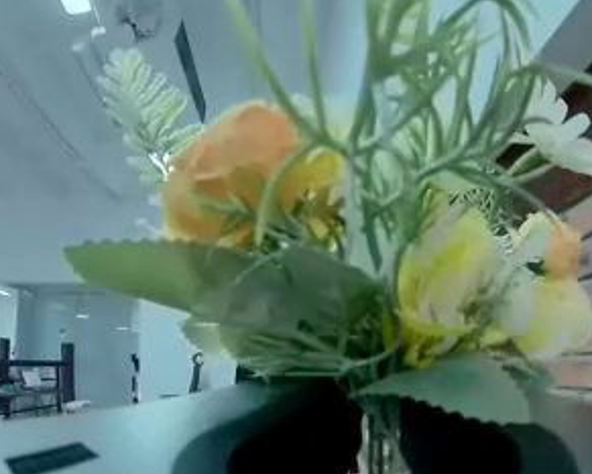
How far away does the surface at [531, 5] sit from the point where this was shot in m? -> Roughly 0.23 metres
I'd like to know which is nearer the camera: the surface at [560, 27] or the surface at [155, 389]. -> The surface at [560, 27]
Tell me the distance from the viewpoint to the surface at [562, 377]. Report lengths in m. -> Roughly 0.37 metres
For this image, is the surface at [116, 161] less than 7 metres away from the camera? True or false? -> True
